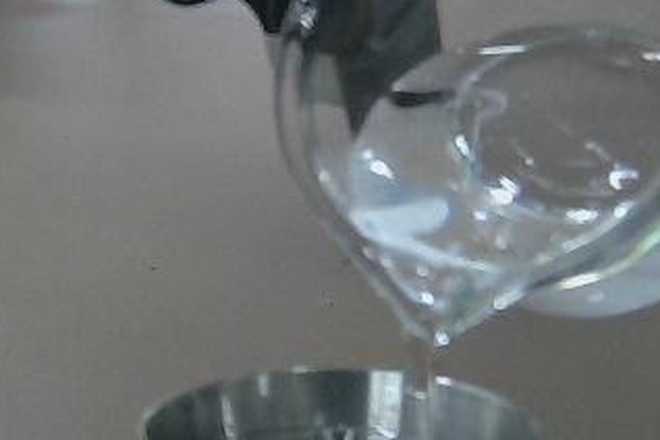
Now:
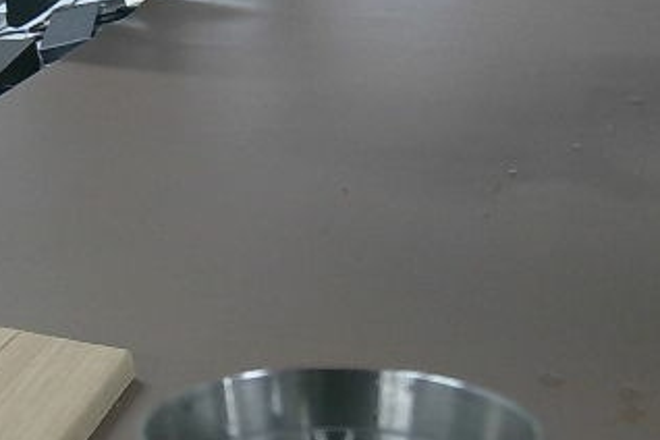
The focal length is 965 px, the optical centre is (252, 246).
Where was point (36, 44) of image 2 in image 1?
out of view
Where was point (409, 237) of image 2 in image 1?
[238, 346]
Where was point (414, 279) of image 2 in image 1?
hidden
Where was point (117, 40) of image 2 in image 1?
out of view
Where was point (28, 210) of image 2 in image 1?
out of view
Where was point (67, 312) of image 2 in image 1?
out of view
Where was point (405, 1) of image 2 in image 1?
out of view
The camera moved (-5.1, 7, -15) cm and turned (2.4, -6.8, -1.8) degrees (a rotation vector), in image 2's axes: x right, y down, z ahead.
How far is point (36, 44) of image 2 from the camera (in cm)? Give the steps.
Same point in image 1: out of view, so can't triangulate
Estimated depth: about 113.8 cm
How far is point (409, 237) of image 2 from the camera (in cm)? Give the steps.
Same point in image 1: (238, 346)
Lens distortion: small
With the camera's turn undone = (238, 346) rotated by (-2.4, 6.8, 1.8) degrees = (349, 389)
Disparity in y = 389 - 237 = 152 px
Pixels from centre = 389 - 246 = 143 px
Depth = (focal length * move down - pixels from centre * move ahead) / disparity = (965 * 7 - 143 * (-15)) / 152 = (6755 - (-2145)) / 152 = 8900 / 152 = 58.6 cm
